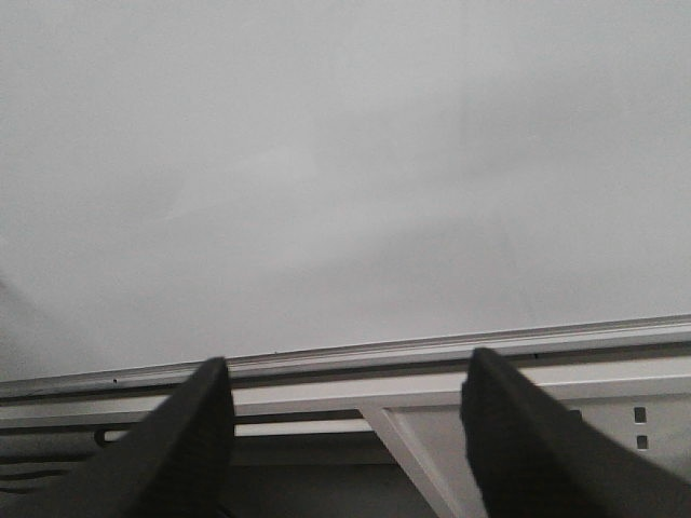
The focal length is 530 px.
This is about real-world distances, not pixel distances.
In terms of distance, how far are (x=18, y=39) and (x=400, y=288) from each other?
216 mm

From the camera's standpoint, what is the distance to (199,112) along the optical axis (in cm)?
23.8

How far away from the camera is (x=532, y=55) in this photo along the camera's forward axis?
0.651 ft

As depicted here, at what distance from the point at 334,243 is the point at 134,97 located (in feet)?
0.387

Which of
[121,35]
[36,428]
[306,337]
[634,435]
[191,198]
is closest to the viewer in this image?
[121,35]

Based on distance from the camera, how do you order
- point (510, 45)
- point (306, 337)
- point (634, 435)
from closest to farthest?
point (510, 45), point (306, 337), point (634, 435)

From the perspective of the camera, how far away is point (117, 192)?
281 millimetres

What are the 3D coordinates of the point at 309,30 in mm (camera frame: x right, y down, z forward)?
(-16, -84, 205)

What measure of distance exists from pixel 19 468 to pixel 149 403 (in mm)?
314

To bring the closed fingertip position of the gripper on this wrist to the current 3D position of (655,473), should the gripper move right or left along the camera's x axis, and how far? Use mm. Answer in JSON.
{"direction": "right", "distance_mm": 39}

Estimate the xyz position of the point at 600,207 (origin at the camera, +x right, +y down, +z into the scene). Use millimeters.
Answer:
(113, -18, 240)

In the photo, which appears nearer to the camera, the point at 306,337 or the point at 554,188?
the point at 554,188

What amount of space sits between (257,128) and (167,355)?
22.3 cm

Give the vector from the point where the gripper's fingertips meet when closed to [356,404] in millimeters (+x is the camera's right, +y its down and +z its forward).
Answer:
(4, 85, 278)

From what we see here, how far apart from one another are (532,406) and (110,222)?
10.66 inches

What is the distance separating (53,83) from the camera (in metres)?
0.239

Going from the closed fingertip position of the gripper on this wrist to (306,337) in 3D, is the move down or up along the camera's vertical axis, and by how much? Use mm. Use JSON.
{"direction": "down", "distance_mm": 27}

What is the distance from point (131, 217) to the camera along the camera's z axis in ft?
0.960

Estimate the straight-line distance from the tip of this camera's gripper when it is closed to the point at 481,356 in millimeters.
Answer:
29

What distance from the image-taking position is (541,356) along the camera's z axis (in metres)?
0.340

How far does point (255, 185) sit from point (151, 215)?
67 mm

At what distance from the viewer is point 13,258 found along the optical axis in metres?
0.335

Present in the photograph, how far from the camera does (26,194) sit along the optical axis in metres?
0.292

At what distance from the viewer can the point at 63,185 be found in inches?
11.13

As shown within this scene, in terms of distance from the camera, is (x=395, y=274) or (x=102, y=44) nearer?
(x=102, y=44)

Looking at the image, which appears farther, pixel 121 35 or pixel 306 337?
pixel 306 337

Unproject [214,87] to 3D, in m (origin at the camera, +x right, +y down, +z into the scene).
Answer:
(-0.058, -0.069, 0.228)
